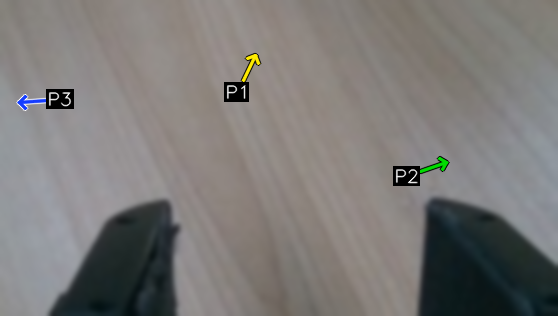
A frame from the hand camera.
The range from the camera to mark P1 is 6.8 inches.
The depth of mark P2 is 6.2 inches.
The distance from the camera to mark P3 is 6.9 inches.
